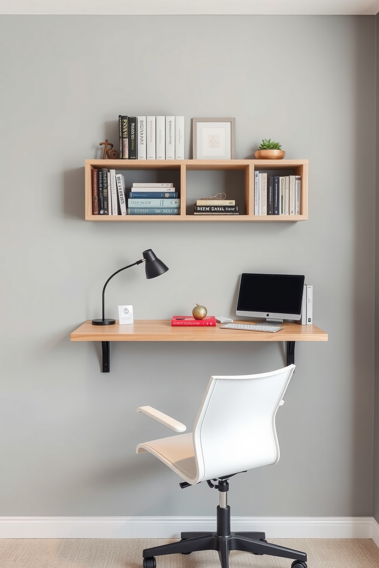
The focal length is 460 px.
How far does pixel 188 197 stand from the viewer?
2.44m

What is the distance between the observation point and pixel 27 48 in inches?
94.1

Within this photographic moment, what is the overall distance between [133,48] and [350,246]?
154 centimetres

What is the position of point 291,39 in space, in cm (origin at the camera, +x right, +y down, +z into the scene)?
(53, -127, 240)

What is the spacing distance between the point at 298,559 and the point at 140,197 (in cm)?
185

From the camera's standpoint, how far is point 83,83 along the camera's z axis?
240cm

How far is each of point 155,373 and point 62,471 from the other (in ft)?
2.36

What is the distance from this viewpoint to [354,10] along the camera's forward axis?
2346mm

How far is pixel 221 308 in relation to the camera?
2.46m

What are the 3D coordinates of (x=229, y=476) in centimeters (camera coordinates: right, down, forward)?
(16, 79, 191)

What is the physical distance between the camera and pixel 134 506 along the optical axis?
2457mm

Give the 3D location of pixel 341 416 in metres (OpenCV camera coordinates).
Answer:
(0.81, 0.71, 2.47)

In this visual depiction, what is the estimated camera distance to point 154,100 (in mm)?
2404

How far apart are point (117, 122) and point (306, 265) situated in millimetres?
1248

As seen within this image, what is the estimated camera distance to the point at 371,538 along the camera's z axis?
8.05ft

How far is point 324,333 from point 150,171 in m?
1.20

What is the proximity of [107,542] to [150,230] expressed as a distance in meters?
1.64

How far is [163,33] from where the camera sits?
239 centimetres
